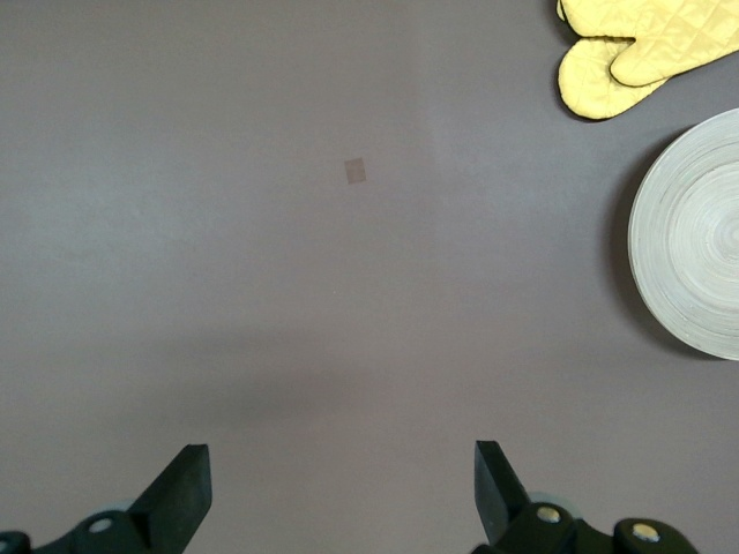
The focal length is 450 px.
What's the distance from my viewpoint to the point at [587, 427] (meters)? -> The point at [587, 427] sits about 0.586 meters away.
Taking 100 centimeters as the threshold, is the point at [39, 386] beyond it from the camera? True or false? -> false
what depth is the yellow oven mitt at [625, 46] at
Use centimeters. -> Approximately 53.1 centimeters.
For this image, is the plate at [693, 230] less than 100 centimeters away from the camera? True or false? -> true
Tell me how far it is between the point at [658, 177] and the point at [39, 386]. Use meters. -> That's roughly 0.847 meters.
